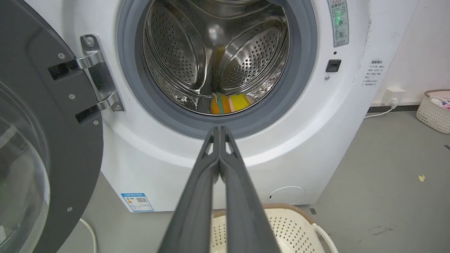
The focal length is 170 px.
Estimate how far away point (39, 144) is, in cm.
22.3
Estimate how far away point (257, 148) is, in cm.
41.6
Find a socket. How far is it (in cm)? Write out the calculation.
Pixel: (394, 92)
Edge pixels: (388, 105), (397, 87)
Apparent span = √((397 − 388)² + (105 − 87)²) = 20 px
Actual span ≈ 10.9 cm
Distance = focal length × actual span / apparent span = 170 × 10.9 / 20 = 92.7 cm
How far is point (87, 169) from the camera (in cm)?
29.4
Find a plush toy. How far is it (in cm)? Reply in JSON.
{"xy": [225, 104], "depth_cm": 58.3}
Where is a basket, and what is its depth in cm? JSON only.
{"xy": [294, 227], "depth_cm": 44.8}
